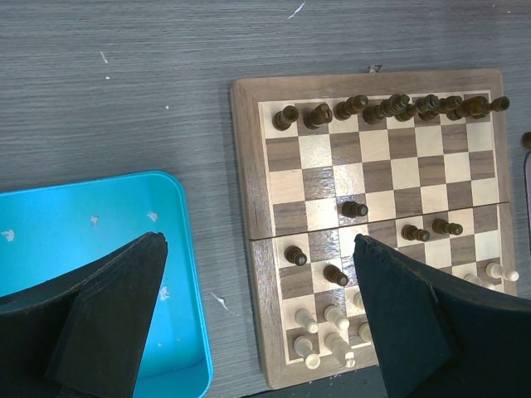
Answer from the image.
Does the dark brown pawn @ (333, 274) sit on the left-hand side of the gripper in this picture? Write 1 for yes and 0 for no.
0

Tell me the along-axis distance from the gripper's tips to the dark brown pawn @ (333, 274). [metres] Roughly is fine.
0.06

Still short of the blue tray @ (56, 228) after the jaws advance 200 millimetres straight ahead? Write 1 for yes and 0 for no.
0

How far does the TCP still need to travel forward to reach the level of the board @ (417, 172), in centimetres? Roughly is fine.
15

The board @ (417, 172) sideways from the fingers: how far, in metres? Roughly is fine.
right by 0.16

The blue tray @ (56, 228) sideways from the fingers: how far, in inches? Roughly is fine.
left by 7

